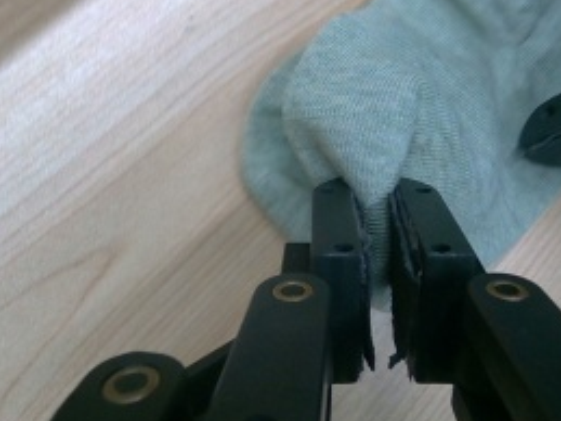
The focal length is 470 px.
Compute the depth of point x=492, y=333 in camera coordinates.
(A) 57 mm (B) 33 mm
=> A
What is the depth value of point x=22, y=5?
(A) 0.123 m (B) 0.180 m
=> A
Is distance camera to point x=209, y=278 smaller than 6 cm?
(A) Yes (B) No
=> B
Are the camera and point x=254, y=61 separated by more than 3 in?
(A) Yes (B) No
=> A
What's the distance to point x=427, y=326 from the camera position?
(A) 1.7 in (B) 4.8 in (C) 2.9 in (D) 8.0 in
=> C
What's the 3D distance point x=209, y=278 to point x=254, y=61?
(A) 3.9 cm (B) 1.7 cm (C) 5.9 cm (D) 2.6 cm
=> C
